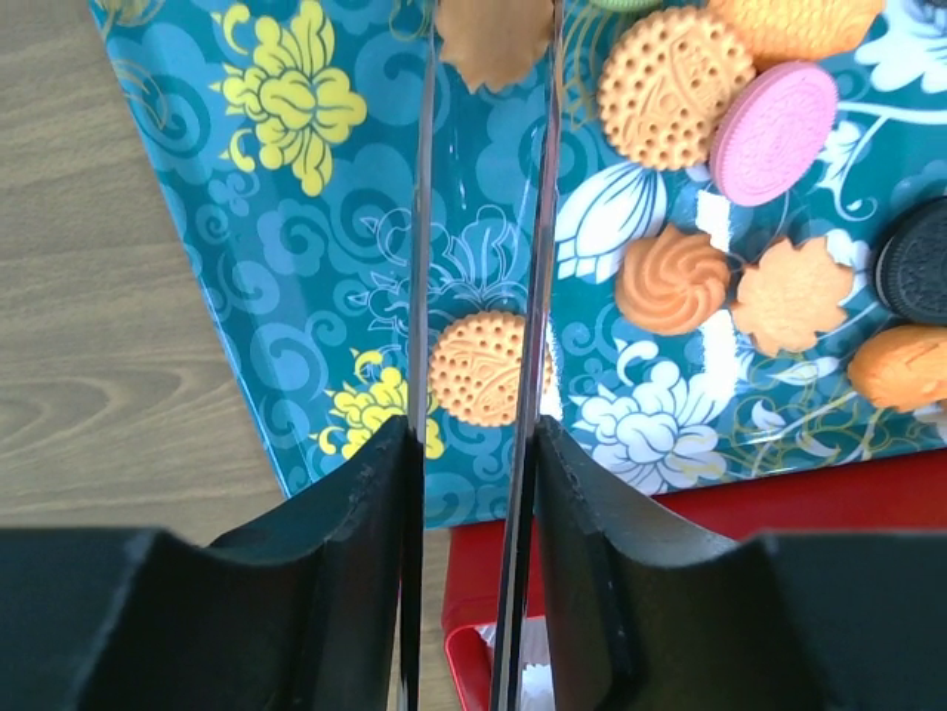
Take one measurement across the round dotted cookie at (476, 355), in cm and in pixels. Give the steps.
Actual size ~ 4.5 cm
Opposite edges: (469, 423), (481, 312)
Size in pixels = sqrt((481 - 469)**2 + (423 - 312)**2) = 112 px
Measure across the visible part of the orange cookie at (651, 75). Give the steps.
Actual size ~ 4.0 cm
Opposite edges: (612, 53), (722, 116)
Size in pixels = sqrt((722 - 612)**2 + (116 - 53)**2) = 127 px
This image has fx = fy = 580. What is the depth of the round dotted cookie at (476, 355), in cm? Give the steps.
Depth = focal length * actual size / size in pixels = 580 * 4.5 / 112 = 23.3 cm
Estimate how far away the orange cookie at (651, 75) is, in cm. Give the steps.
Depth = focal length * actual size / size in pixels = 580 * 4.0 / 127 = 18.3 cm
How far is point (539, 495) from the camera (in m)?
0.128
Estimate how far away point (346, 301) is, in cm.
22.7
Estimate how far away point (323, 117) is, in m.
0.202
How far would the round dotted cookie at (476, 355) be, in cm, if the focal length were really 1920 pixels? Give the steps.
Depth = focal length * actual size / size in pixels = 1920 * 4.5 / 112 = 77.1 cm
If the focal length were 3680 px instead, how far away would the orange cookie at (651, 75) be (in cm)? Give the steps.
Depth = focal length * actual size / size in pixels = 3680 * 4.0 / 127 = 115.9 cm
